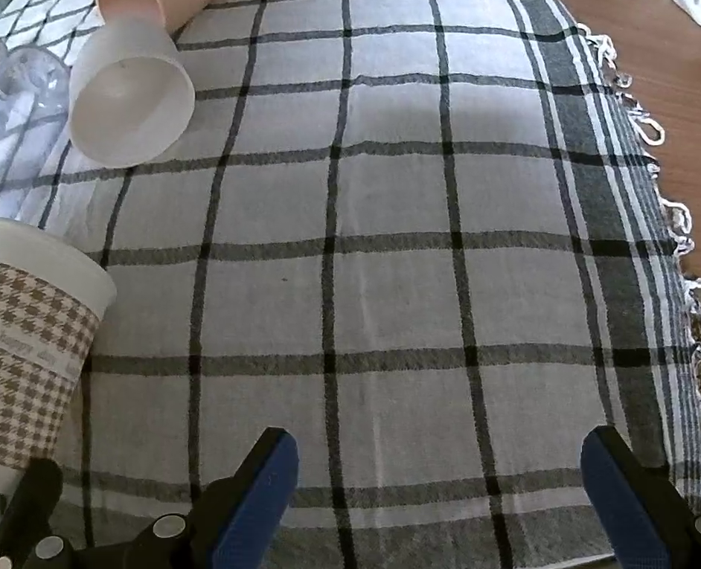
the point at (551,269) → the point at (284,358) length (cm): 12.4
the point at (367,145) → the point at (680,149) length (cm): 20.1
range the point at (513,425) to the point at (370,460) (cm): 5.9
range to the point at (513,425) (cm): 16.9
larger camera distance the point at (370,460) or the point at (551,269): point at (551,269)
